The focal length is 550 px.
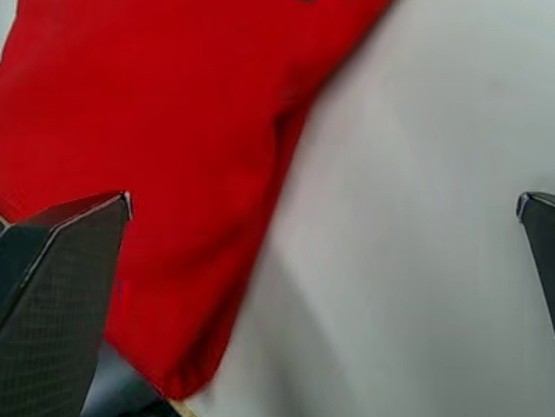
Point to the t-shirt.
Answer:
(202, 41)

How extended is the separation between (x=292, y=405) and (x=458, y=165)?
71 mm

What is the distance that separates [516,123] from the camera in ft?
0.35

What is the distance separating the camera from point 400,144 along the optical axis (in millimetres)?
126

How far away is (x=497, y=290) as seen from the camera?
0.11 metres

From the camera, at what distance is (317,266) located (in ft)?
0.46

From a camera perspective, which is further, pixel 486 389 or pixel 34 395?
pixel 486 389

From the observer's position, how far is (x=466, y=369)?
0.11 meters

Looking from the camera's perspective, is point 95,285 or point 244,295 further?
point 244,295

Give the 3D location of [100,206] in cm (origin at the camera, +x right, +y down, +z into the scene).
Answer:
(-2.8, 0.0, 9.1)

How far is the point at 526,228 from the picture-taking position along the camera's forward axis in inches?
3.97

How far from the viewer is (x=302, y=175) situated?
144 mm

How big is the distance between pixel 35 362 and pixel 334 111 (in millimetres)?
95

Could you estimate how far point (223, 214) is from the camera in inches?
5.70

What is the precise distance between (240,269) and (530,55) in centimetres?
8.7

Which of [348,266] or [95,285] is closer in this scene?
[95,285]

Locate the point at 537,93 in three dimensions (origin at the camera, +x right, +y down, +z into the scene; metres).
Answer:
(0.051, -0.022, 0.104)

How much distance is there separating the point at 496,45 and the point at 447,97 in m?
0.01
